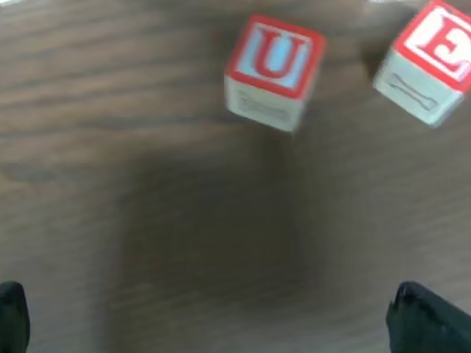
Tell me if the cube at column 447, row 47 is wider than 1.8 centimetres. Yes or no? Answer: Yes
What's the red-lettered block at column 273, row 69's width? Answer: 3.1 centimetres
Depth reading at the red-lettered block at column 273, row 69? Answer: 17.1 centimetres
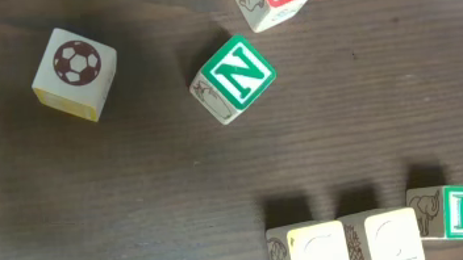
Depth reading at the cube at column 236, row 74? Answer: 20.7 centimetres
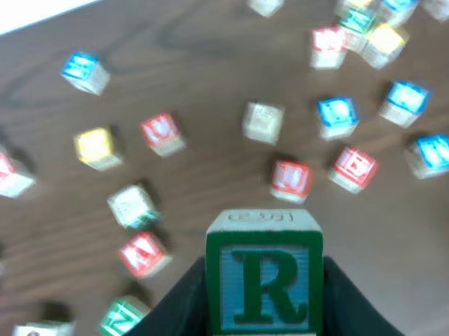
Depth reading at the blue cube at column 338, row 115? Answer: 30.9 centimetres
